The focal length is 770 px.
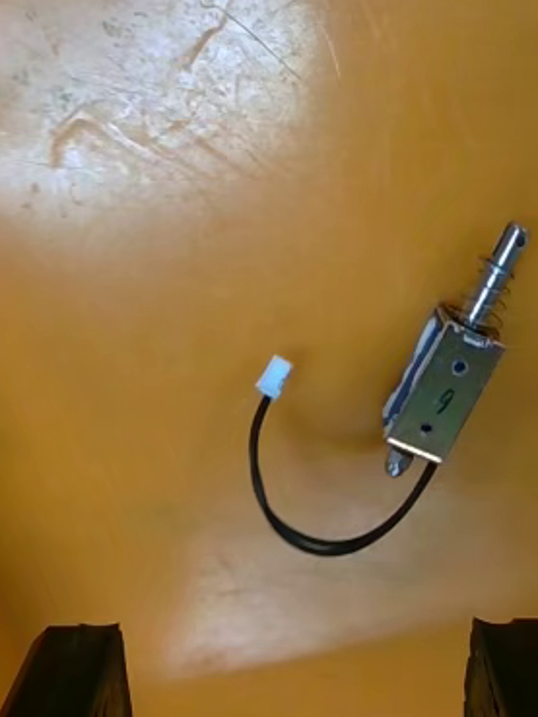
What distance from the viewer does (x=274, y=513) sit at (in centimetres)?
19.2

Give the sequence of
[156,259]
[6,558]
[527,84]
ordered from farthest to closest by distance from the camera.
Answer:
[6,558], [156,259], [527,84]

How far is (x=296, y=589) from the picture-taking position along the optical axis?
19.9 cm

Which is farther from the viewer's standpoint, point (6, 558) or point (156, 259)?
point (6, 558)

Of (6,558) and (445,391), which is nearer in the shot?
(445,391)

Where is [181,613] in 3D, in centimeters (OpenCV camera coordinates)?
(-2.2, 6.5, 20.6)

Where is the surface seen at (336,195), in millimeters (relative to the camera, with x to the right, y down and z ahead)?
(15, -35, 163)

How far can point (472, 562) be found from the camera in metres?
0.19

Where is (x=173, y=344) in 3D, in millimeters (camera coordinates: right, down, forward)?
(-22, -3, 180)

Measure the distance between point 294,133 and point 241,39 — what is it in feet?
0.07

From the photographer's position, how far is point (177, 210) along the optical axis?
0.17 metres

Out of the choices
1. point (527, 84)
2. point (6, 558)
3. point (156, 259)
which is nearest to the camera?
point (527, 84)

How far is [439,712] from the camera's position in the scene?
0.679 ft

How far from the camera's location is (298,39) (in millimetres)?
153

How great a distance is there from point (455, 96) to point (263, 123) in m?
0.04

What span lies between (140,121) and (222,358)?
56 mm

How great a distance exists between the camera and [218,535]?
19.6 cm

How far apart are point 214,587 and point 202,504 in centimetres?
2.4

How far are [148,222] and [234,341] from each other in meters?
0.03

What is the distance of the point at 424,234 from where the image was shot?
16.3cm

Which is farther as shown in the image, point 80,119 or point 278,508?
point 278,508

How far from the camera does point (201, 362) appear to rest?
7.09 inches
